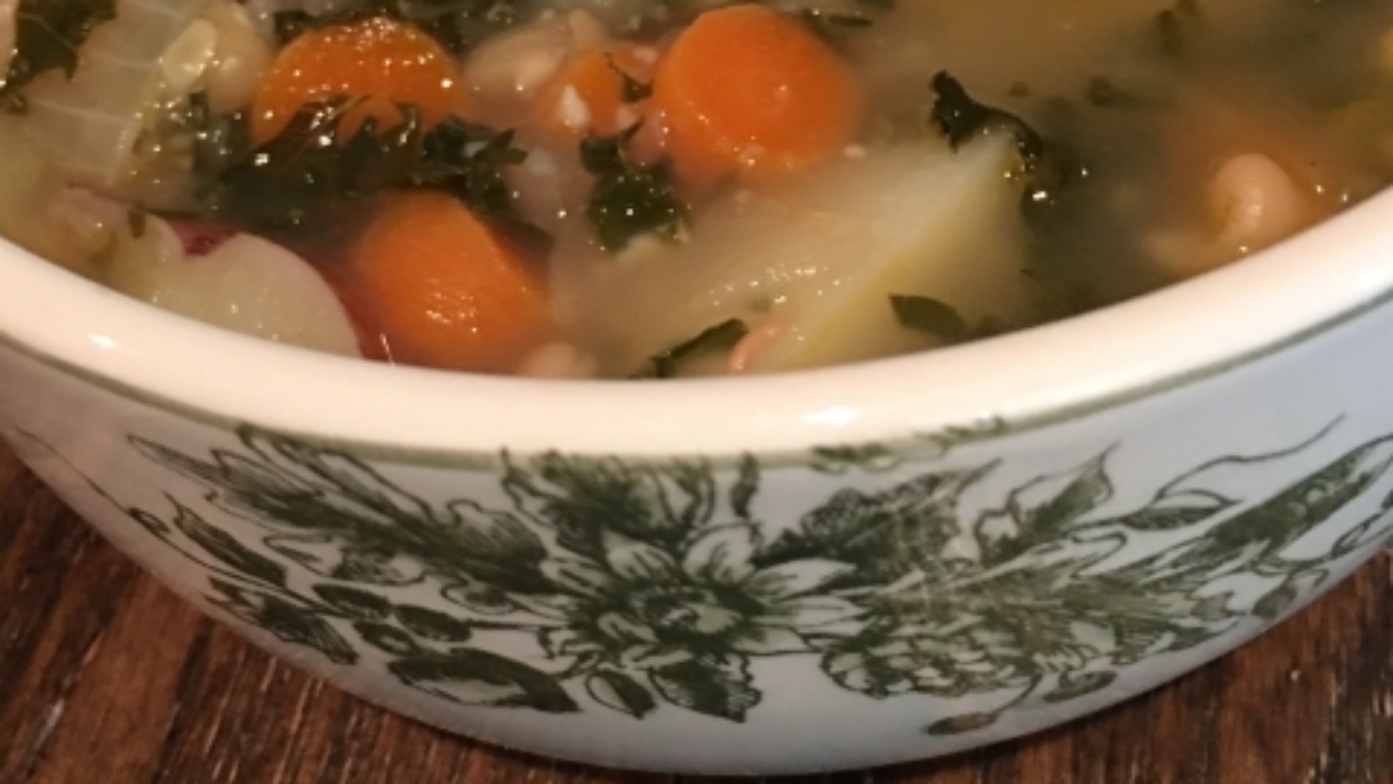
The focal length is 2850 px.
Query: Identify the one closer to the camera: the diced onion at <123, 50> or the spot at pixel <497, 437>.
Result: spot at pixel <497, 437>
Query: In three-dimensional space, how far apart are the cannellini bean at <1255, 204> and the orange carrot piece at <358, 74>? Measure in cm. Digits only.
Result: 9
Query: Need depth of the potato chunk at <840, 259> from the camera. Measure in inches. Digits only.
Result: 10
